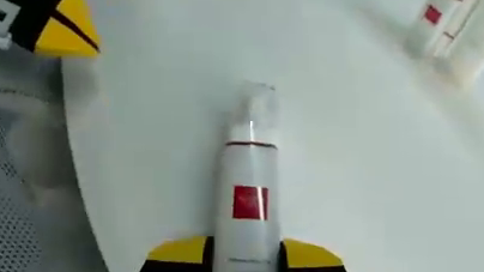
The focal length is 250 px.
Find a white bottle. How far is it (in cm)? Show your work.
Position in the image: (248, 237)
Opposite edges: (218, 201), (277, 203)
Size in pixels = sqrt((277 - 218)**2 + (203 - 201)**2) = 59 px
Real size ~ 2.5 cm
Distance from the camera = focal length * real size / size in pixels = 250 * 2.5 / 59 = 10.6 cm
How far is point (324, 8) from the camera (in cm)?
23.8
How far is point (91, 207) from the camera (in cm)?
12.6
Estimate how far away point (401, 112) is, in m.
0.17
